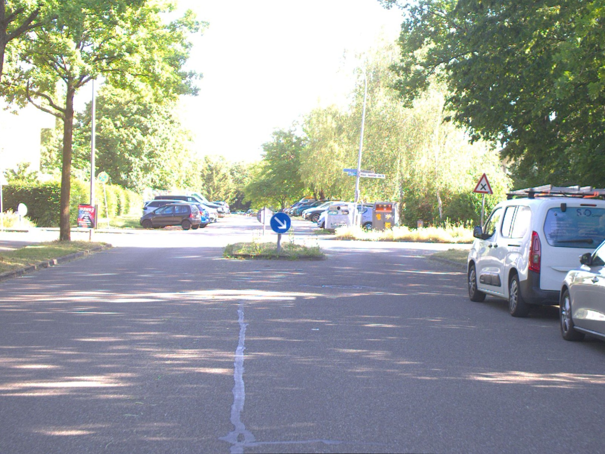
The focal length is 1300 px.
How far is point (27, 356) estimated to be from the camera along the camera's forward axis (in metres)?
13.2

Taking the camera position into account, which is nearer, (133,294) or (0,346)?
(0,346)

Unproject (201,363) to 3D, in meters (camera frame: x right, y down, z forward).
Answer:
(-0.98, 1.32, 12.69)

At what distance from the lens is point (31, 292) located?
2281 centimetres

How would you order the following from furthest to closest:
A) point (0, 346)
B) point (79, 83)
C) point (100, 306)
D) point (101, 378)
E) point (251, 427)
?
point (79, 83) → point (100, 306) → point (0, 346) → point (101, 378) → point (251, 427)

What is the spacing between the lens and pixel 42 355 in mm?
13344

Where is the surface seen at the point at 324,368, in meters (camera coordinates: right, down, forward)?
(0.21, 1.35, 12.50)

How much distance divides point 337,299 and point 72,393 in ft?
35.8

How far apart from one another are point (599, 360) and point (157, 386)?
5.20 metres

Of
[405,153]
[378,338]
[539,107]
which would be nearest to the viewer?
[378,338]

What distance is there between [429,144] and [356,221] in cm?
566

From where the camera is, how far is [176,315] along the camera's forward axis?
18096 mm

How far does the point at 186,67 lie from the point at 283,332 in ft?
92.8

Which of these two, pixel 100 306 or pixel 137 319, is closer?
pixel 137 319

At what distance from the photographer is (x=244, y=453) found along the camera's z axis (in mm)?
8127

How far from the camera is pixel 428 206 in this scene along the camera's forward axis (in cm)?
7376

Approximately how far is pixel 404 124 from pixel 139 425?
6640 centimetres

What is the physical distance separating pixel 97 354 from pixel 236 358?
1507mm

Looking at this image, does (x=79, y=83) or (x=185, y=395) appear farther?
(x=79, y=83)

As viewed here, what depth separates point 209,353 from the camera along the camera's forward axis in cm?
1348

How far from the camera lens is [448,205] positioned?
69.9m

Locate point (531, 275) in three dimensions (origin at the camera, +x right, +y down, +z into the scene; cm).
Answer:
(329, 69, 1855)

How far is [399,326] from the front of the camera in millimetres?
16871
